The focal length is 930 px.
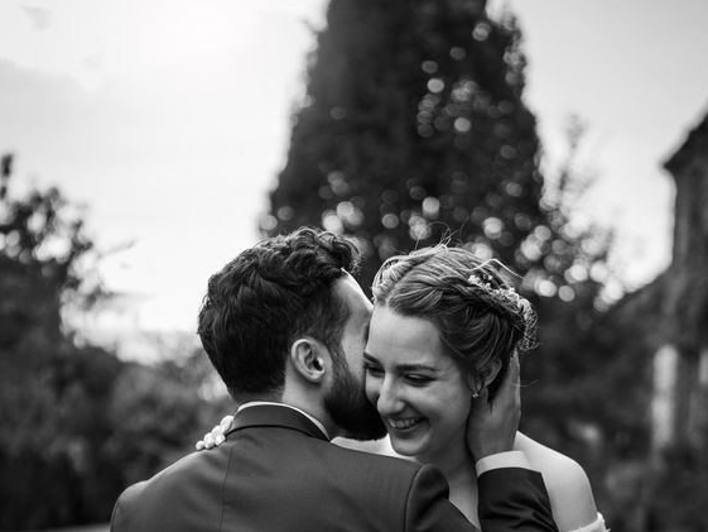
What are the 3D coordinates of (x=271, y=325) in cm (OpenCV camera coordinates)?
(-20, 15, 232)

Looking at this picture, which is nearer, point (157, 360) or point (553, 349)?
point (553, 349)

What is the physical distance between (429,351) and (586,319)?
32.6 ft

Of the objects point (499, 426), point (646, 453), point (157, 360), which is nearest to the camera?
point (499, 426)

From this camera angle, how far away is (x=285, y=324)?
7.66 ft

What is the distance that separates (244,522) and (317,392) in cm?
40

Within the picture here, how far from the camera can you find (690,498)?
12814 millimetres

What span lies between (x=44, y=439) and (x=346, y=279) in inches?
427

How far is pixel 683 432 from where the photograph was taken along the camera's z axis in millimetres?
15463

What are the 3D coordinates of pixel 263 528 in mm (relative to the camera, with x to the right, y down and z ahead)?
(-203, 586, 2077)

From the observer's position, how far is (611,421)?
13.2m

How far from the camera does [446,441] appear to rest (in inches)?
110

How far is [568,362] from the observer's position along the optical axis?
12513mm

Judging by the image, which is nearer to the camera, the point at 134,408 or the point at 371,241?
the point at 371,241

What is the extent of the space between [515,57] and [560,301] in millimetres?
3739

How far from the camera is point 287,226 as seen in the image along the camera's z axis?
527 inches

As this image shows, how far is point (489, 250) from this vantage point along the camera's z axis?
11946 mm

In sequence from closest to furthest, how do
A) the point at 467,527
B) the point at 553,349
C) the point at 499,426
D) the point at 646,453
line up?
the point at 467,527, the point at 499,426, the point at 553,349, the point at 646,453

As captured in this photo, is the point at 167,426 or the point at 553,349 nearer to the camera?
the point at 553,349

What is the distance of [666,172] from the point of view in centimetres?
1961

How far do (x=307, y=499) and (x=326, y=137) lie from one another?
1188 cm

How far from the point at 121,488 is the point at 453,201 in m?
7.81

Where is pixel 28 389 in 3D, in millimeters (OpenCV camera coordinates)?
(-2577, 979, 7409)
